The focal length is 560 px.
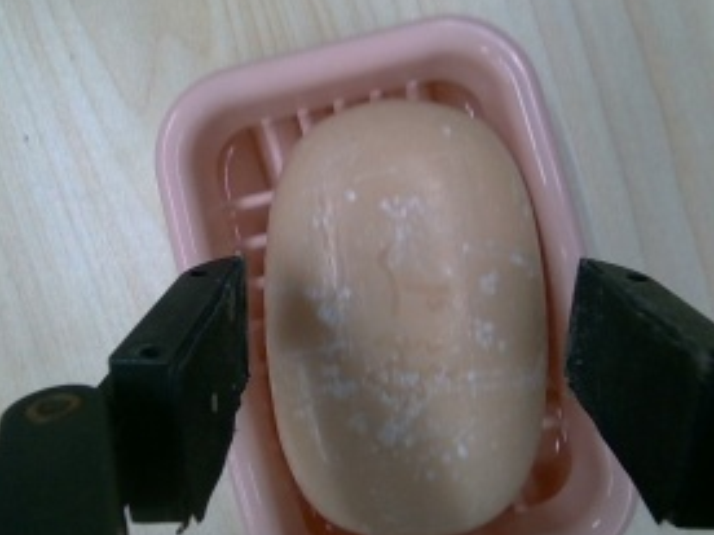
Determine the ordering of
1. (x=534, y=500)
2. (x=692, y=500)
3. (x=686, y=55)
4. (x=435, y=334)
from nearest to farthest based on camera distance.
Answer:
(x=692, y=500) → (x=435, y=334) → (x=534, y=500) → (x=686, y=55)

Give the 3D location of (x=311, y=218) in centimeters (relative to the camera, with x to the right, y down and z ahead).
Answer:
(-0.9, -1.0, 11.3)

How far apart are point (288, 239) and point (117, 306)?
67mm

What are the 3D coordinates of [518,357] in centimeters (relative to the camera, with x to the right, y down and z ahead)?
(3.2, 1.8, 11.2)

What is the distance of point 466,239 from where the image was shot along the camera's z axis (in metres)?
0.110

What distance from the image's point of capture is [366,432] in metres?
0.110

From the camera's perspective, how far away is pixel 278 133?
13.0 centimetres

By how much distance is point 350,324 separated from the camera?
0.361ft

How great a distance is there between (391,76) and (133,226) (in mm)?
82

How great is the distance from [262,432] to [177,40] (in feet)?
0.353

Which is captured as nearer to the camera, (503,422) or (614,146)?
(503,422)

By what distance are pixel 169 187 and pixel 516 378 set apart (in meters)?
0.082

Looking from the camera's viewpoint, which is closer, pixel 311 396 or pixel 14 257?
pixel 311 396

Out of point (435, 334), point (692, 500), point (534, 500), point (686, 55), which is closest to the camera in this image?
point (692, 500)

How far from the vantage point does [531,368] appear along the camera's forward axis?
0.372ft

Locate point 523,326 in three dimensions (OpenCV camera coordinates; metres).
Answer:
(0.033, 0.012, 0.113)

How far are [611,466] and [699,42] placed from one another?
0.116 metres

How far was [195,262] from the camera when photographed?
0.120m

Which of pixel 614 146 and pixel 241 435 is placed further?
pixel 614 146

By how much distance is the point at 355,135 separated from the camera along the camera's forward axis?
0.114m

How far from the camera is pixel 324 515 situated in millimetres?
123

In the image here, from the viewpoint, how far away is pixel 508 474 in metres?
0.114

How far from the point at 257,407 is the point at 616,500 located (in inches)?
3.14
